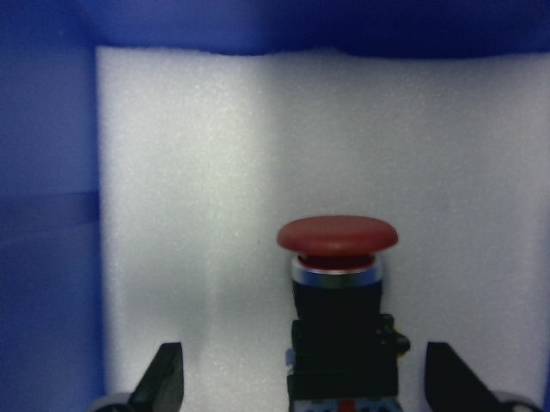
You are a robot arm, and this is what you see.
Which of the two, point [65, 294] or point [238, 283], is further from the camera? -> point [238, 283]
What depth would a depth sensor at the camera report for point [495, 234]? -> 14.8 cm
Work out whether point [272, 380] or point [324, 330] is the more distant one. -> point [272, 380]
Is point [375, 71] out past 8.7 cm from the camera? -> yes
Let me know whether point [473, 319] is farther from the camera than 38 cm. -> no
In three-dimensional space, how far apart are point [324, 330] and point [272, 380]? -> 4.4 cm
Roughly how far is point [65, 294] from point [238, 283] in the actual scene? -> 5.9 cm
